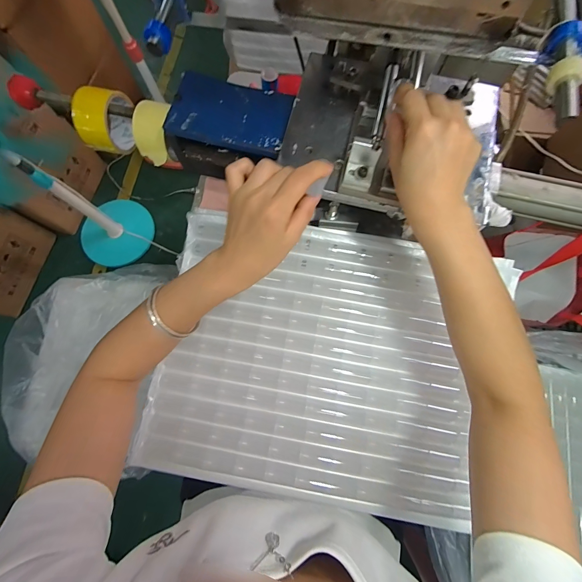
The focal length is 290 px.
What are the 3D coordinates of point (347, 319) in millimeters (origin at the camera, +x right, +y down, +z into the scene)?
(77, 38, 400)

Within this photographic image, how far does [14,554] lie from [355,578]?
0.212m

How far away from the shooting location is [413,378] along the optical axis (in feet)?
1.246

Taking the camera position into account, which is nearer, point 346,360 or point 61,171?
point 346,360

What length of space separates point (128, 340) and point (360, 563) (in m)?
0.272

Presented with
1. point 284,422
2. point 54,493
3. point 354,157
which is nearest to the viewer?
point 54,493

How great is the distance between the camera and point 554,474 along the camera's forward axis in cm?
21.0

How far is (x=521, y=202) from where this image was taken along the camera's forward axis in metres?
0.399

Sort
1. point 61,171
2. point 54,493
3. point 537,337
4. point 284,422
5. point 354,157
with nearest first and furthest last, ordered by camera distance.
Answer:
point 54,493 < point 354,157 < point 284,422 < point 537,337 < point 61,171

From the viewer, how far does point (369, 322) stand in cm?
39.9

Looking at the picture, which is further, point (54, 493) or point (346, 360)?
point (346, 360)

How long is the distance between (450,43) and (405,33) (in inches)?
1.44

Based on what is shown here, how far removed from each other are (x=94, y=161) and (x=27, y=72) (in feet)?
1.034

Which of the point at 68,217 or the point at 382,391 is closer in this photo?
the point at 382,391

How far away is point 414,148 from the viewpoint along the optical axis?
25.8cm

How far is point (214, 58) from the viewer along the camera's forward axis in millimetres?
1425

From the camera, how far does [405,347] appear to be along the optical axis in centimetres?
38.9

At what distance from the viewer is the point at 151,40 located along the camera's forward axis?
0.856ft

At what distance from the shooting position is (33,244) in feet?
3.534

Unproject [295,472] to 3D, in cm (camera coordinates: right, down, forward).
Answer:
(0.6, 22.3, 36.2)

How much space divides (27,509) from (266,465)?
0.228m

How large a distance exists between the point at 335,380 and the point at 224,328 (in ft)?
0.533

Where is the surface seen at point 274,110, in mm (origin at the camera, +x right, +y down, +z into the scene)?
(-23, -246, 403)
